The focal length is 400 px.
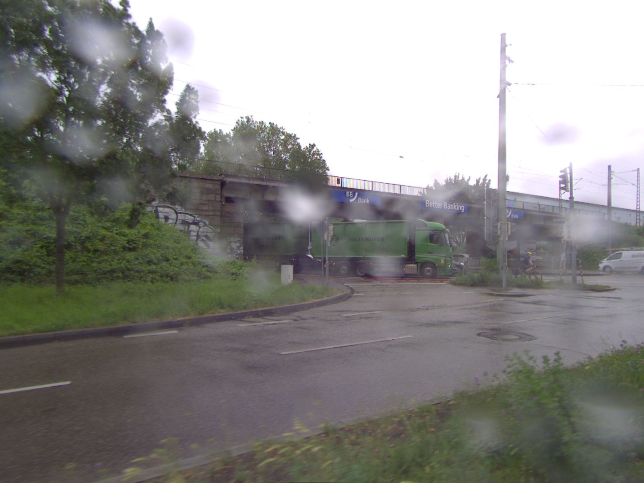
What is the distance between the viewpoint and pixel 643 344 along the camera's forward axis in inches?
237

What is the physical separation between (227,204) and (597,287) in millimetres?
21703

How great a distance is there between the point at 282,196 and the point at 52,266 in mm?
18640

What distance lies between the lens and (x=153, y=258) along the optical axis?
16584 millimetres

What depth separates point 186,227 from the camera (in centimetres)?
2542

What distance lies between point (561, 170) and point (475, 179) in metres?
46.7

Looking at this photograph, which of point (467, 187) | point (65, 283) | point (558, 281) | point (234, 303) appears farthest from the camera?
point (467, 187)

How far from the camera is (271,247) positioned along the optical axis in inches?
1221

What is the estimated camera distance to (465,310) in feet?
36.1

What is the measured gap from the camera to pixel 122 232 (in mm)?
18192

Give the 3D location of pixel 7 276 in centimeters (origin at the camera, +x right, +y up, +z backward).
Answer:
(-994, -105, -1222)

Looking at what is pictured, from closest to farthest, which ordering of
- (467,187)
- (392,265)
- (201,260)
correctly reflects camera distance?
1. (201,260)
2. (392,265)
3. (467,187)

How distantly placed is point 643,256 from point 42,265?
41.7 m

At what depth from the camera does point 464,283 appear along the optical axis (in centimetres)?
2068

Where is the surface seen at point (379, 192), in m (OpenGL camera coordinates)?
(4.91, 4.02, -34.33)

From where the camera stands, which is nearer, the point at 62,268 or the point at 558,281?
the point at 62,268

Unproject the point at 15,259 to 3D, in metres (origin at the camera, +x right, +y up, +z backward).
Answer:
(-10.39, -0.57, -13.12)

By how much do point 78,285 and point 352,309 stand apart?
29.1 ft

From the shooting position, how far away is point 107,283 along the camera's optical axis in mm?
13211

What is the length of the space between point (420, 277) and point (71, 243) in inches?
789

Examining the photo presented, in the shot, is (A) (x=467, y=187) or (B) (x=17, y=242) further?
(A) (x=467, y=187)

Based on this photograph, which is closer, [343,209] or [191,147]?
[191,147]

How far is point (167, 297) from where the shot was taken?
10919 millimetres
